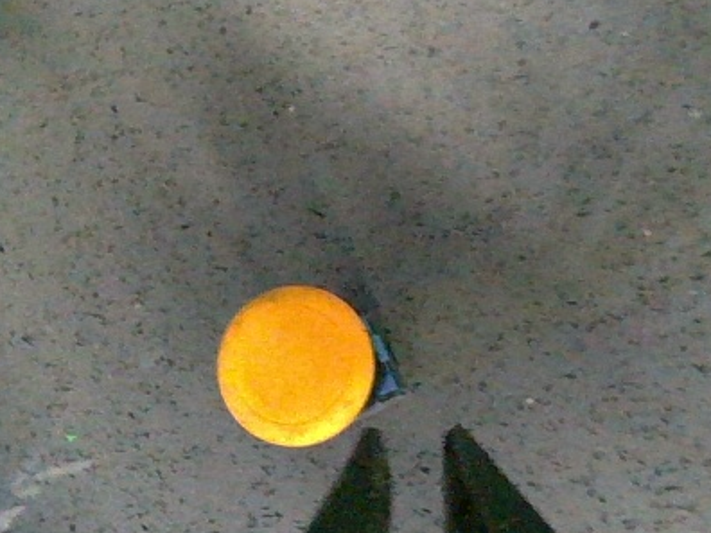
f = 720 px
Of the surface at x=649, y=471 and the surface at x=29, y=223, the lower depth value goes to the surface at x=649, y=471.
Along the camera's viewing axis, the surface at x=582, y=191 is 23.8 centimeters out.
The surface at x=227, y=429 lies at roughly 24.3 centimeters from the camera.
